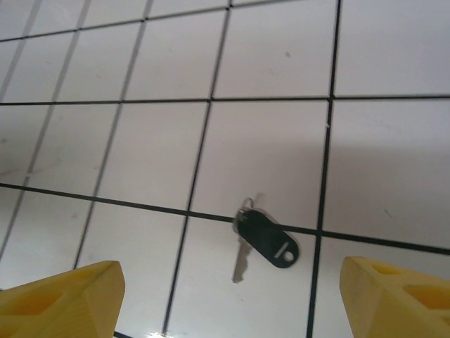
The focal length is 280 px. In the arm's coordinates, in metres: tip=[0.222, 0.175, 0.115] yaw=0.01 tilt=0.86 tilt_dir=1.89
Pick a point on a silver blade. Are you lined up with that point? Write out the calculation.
Silver blade: at (241, 265)
Where the gripper would land if lowered straight down: (282, 272)
Error right in the image ≈ -0.029 m
Error up in the image ≈ 0.004 m
Image right, in the arm's axes = (cos(yaw), sin(yaw)) = (cos(0.01), sin(0.01)) = (1.000, 0.010)
Image up, in the arm's axes = (-sin(yaw), cos(yaw)) = (-0.010, 1.000)
Move = error right × image right + error up × image up = -0.029 × (1.000, 0.010) + 0.004 × (-0.010, 1.000) = (-0.029, 0.004) m
Target = tip + move = (0.222, 0.175) + (-0.029, 0.004) = (0.193, 0.179) m
Length of the move = √((-0.029)² + 0.004²) = 0.029 m
Lined up (within 0.02 m)? 0.029 ≥ 0.02, so no
